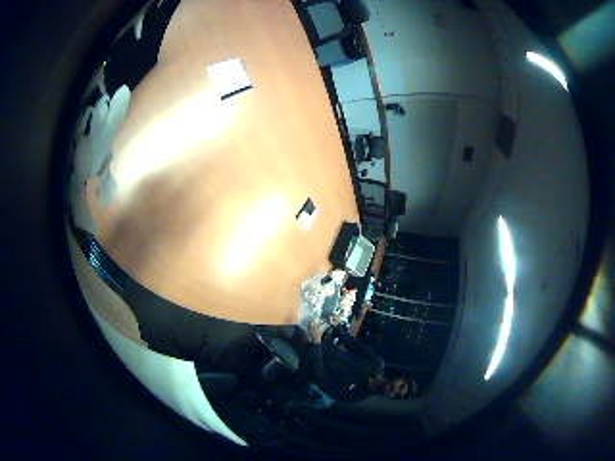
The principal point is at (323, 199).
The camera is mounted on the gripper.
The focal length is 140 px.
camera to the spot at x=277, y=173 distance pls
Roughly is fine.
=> 0.7 m.
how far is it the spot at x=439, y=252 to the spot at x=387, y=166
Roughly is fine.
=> 3.1 m.
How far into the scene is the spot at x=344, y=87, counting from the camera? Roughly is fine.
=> 2.2 m.
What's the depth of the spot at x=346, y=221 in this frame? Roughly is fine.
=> 1.4 m.
